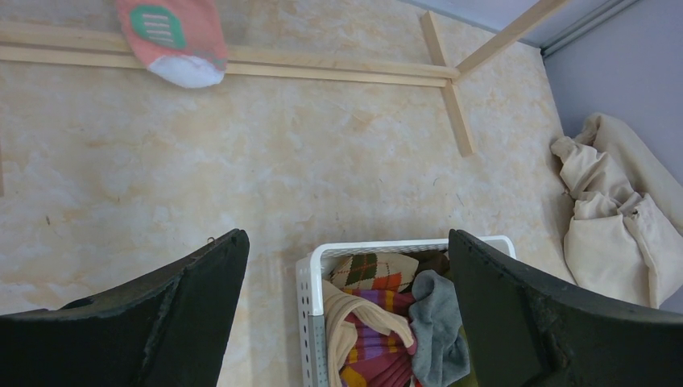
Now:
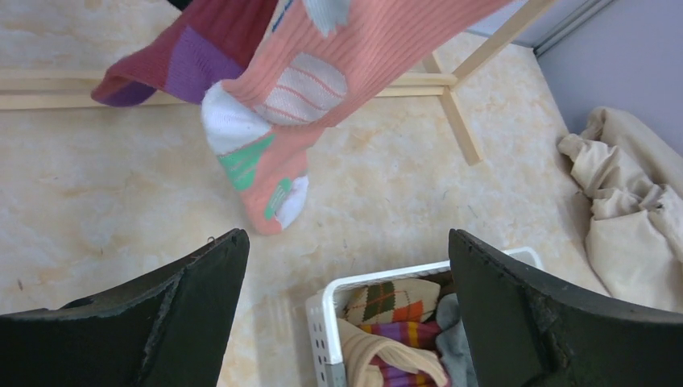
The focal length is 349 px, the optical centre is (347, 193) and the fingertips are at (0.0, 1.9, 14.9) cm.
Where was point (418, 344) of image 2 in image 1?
[393, 310]
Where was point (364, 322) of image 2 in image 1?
[346, 287]
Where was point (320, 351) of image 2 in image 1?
[304, 306]
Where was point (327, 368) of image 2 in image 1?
[309, 320]
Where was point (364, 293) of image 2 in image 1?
[349, 260]
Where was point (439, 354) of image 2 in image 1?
[410, 319]
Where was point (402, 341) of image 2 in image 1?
[378, 304]
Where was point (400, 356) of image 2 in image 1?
[375, 316]
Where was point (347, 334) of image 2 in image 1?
[329, 293]
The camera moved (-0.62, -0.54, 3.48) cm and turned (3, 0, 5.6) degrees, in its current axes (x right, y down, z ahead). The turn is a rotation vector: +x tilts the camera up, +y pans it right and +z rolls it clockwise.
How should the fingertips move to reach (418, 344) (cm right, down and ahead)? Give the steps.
Same point in image 1: (393, 310)
Lens distortion: small, but the point shifts too little to triangulate reliably
Depth by eye: about 35.4 cm
Right of the camera = (x - centre x) * depth / focal length = (418 - 347) * 35.4 / 349 = 7.2 cm
Down from the camera = (y - centre y) * depth / focal length = (344 - 193) * 35.4 / 349 = 15.3 cm
Offset = (right, down, depth) - fingertips = (7.2, 15.3, 35.4) - (0.0, 1.9, 14.9) = (7.2, 13.4, 20.5) cm
Between the fingers? no
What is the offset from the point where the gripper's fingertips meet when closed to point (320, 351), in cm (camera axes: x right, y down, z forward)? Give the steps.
Same point in image 1: (304, 306)
Lens distortion: small
Without the rotation = (304, 306) rotated by (-3, 0, -5.6) degrees = (316, 330)
Parallax in y = 330 - 351 = -21 px
Pixels from centre = 330 - 193 = 137 px
Depth = (focal length * move down - pixels from centre * move ahead) / parallax = (349 * (-0.54) - 137 * 3.48) / (-21) = (-188.46 - 476.76) / (-21) = -665.22 / (-21) = 31.7 cm
Right of the camera = (x - centre x) * depth / focal length = (320 - 347) * 31.7 / 349 = -2.5 cm
Down from the camera = (y - centre y) * depth / focal length = (351 - 193) * 31.7 / 349 = 14.4 cm
Offset = (right, down, depth) - fingertips = (-2.5, 14.4, 31.7) - (0.0, 1.9, 14.9) = (-2.5, 12.5, 16.8) cm
Between the fingers? no
